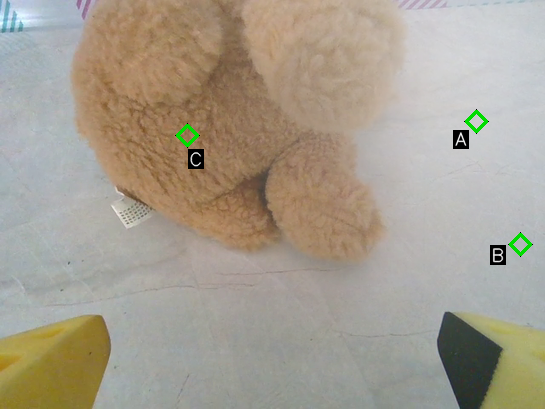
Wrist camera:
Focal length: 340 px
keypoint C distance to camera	14.0 centimeters.
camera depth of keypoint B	17.4 centimeters.
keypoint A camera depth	23.7 centimeters.
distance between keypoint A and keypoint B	10.4 centimeters.
